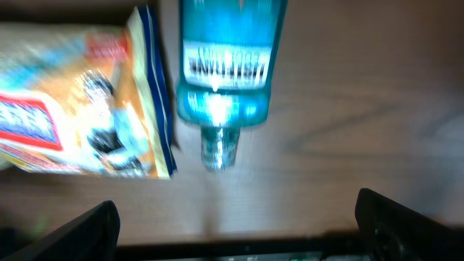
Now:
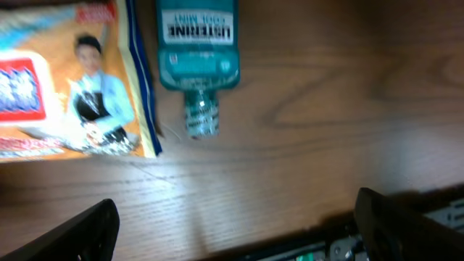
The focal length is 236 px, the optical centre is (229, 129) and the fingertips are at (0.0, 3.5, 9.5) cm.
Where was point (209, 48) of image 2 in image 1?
[234, 91]
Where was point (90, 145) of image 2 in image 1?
[106, 169]
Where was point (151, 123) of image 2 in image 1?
[167, 147]
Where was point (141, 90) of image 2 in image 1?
[157, 120]
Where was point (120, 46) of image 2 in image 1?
[136, 78]
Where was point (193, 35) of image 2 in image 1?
[218, 77]
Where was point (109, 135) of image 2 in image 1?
[124, 164]
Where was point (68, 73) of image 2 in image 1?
[80, 112]
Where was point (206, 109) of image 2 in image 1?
[223, 147]
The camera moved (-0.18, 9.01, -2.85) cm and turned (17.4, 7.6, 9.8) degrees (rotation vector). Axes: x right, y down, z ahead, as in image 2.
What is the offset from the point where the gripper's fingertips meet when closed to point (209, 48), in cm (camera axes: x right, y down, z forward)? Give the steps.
In image 1: (234, 91)
Lens distortion: small
Corrected for the turn = (234, 91) rotated by (-17.4, -7.6, -9.8) degrees = (202, 165)
Disparity in y = 165 - 48 = 117 px
Pixels from centre = 165 - 129 = 36 px
Depth = (focal length · move down - pixels from centre · move ahead) / disparity = (236 · 9.01 - 36 · (-2.85)) / 117 = (2126.36 - (-102.6)) / 117 = 2228.96 / 117 = 19.1 cm
Right of the camera = (x - centre x) · depth / focal length = (209 - 229) · 19.1 / 236 = -1.6 cm
Down from the camera = (y - centre y) · depth / focal length = (48 - 129) · 19.1 / 236 = -6.6 cm
Offset = (right, down, depth) - fingertips = (-1.6, -6.6, 19.1) - (0.0, 3.5, 9.5) = (-1.6, -10.1, 9.6) cm
Is that point where the fingertips would close? no
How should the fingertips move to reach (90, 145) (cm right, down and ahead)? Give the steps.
In image 1: (106, 169)
Lens distortion: small
Corrected for the turn = (106, 169) rotated by (-17.4, -7.6, -9.8) degrees = (61, 286)
Disparity in y = 286 - 145 = 141 px
Pixels from centre = 286 - 129 = 157 px
Depth = (focal length · move down - pixels from centre · move ahead) / disparity = (236 · 9.01 - 157 · (-2.85)) / 141 = (2126.36 - (-447.45)) / 141 = 2573.81 / 141 = 18.3 cm
Right of the camera = (x - centre x) · depth / focal length = (90 - 229) · 18.3 / 236 = -10.8 cm
Down from the camera = (y - centre y) · depth / focal length = (145 - 129) · 18.3 / 236 = 1.2 cm
Offset = (right, down, depth) - fingertips = (-10.8, 1.2, 18.3) - (0.0, 3.5, 9.5) = (-10.8, -2.3, 8.8) cm
Is that point where the fingertips would close? no
